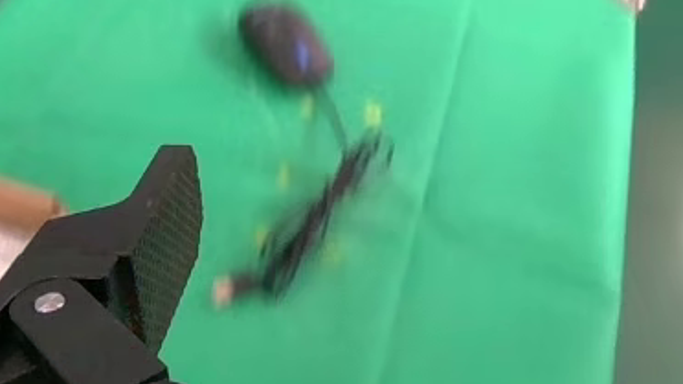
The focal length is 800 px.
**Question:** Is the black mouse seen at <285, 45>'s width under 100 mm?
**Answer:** yes

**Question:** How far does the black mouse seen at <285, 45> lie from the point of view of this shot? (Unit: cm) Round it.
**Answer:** Roughly 62 cm.

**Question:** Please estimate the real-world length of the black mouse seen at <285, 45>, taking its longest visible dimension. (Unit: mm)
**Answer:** Somewhere around 89 mm.

